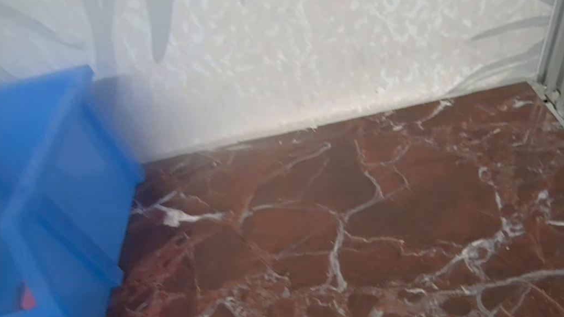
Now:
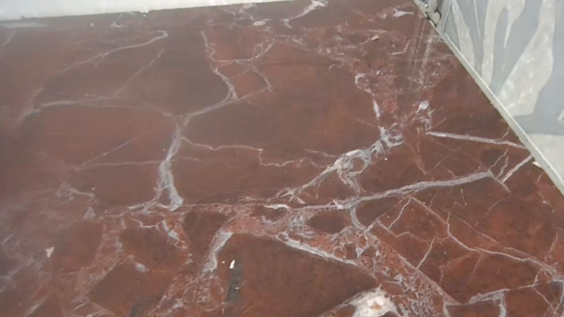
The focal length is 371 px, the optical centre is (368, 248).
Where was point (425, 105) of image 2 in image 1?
[544, 194]
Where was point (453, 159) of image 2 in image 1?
out of view
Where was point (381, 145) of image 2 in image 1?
[503, 235]
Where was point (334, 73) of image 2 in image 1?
[460, 168]
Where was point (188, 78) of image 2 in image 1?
[347, 181]
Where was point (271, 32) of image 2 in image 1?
[408, 134]
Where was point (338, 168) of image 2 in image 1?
[465, 257]
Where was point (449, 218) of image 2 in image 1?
out of view
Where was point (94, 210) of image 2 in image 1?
[288, 290]
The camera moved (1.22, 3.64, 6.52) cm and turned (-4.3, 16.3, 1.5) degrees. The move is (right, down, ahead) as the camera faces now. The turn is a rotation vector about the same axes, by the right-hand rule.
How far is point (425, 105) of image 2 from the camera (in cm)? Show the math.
Match in image 1: (544, 194)
Lens distortion: small, but non-square pixels can throw off triangulation
Depth ≈ 32.1 cm
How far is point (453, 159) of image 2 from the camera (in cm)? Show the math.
Match in image 1: out of view, so can't triangulate
Depth ≈ 29.1 cm
